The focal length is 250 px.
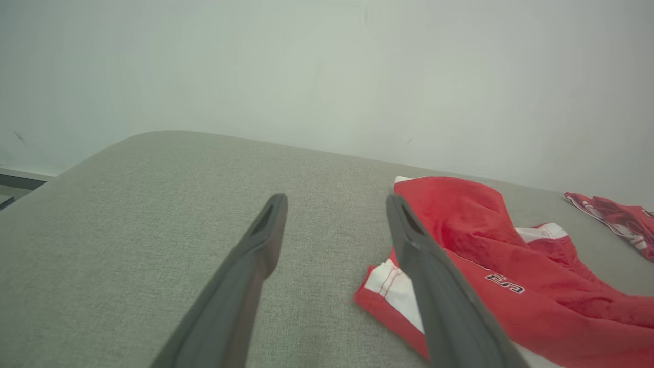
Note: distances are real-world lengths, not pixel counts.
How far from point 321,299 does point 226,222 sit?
0.128 m

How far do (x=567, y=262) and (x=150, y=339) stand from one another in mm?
386

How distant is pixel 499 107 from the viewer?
62.7 centimetres

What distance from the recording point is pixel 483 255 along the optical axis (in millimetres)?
230

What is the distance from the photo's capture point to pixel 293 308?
7.85 inches

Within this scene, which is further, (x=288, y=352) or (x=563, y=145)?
(x=563, y=145)

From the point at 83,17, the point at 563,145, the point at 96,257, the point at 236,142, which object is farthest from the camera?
the point at 563,145

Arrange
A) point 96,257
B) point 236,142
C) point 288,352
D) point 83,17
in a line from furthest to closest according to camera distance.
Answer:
point 83,17
point 236,142
point 96,257
point 288,352

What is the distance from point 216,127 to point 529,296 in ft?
2.216

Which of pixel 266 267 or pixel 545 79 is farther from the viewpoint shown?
pixel 545 79

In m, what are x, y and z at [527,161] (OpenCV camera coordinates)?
(0.583, -0.093, 0.705)

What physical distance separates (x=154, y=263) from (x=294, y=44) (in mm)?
523

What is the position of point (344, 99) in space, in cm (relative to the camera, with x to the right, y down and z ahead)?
(4.2, -23.2, 60.9)

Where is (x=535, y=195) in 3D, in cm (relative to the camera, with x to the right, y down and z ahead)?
(42.3, 0.4, 49.1)

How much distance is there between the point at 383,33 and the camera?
0.541 m

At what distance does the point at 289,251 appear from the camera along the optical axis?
242 millimetres

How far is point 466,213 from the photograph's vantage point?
27.0cm

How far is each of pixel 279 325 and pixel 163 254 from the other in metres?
0.123

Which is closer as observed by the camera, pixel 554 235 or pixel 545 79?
pixel 554 235

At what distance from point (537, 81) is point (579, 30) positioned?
13.5 cm

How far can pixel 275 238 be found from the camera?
9.0 cm

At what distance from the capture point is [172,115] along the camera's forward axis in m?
0.616

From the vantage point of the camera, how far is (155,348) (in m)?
0.162
